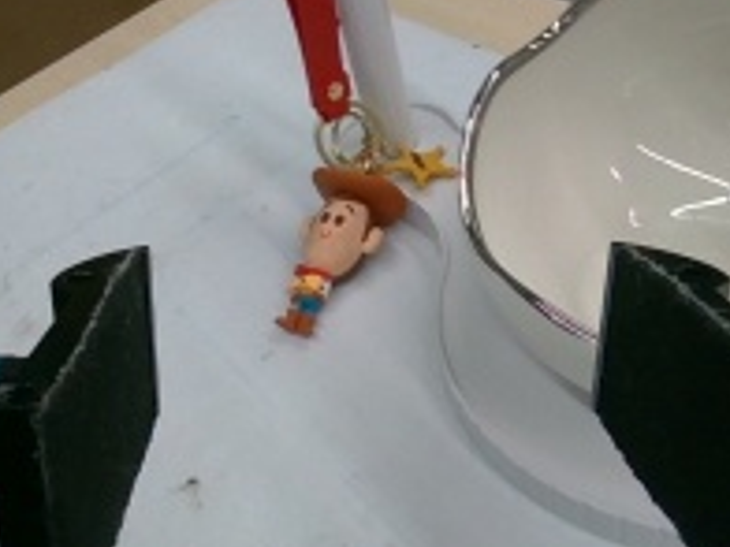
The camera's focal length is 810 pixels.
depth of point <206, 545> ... 256 mm.
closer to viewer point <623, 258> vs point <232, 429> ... Point <623, 258>.
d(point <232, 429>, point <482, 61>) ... 228 mm.
